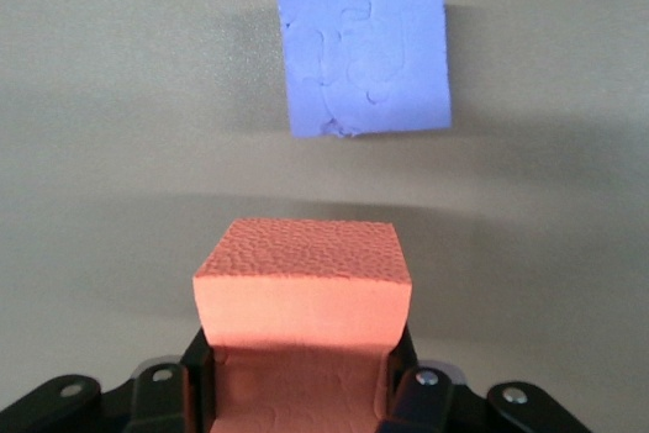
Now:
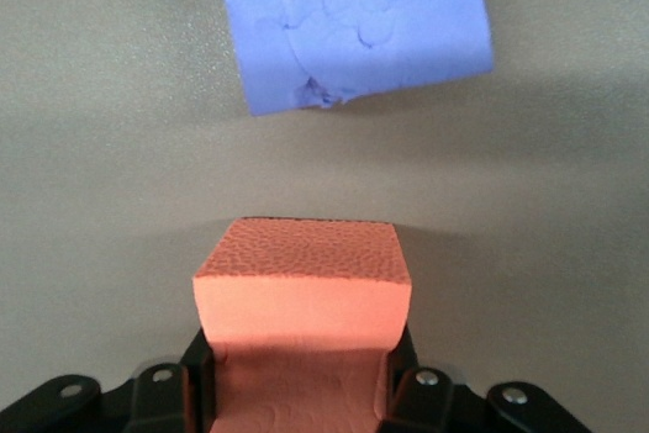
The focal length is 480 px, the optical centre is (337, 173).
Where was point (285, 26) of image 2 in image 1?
[321, 84]
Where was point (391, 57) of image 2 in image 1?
[386, 111]
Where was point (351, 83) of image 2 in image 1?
[358, 124]
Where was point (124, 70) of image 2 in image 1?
[194, 86]
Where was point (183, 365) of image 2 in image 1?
on the gripper
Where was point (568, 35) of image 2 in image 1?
[519, 100]
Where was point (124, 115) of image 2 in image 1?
[190, 119]
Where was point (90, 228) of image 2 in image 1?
[152, 199]
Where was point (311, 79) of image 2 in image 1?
[333, 119]
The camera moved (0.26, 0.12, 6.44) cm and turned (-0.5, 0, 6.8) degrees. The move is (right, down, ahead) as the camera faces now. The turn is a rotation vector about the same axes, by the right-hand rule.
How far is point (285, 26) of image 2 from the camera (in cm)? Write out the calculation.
Same point in image 1: (321, 84)
Lens distortion: small
Without the rotation = (321, 84) rotated by (0.5, 0, -6.8) degrees = (310, 82)
Parallax in y = 82 − 26 = 56 px
Pixels from centre = 82 − 173 = -91 px
Depth = (focal length × move down − pixels from centre × move ahead) / parallax = (480 × 0.12 − (-91) × 6.44) / 56 = (57.6 − (-586.04)) / 56 = 643.64 / 56 = 11.5 cm
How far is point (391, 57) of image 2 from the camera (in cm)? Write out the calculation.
Same point in image 1: (386, 111)
Lens distortion: small
Without the rotation = (386, 111) rotated by (0.5, 0, -6.8) degrees = (378, 101)
Parallax in y = 101 − 57 = 44 px
Pixels from centre = 101 − 173 = -72 px
Depth = (focal length × move down − pixels from centre × move ahead) / parallax = (480 × 0.12 − (-72) × 6.44) / 44 = (57.6 − (-463.68)) / 44 = 521.28 / 44 = 11.8 cm
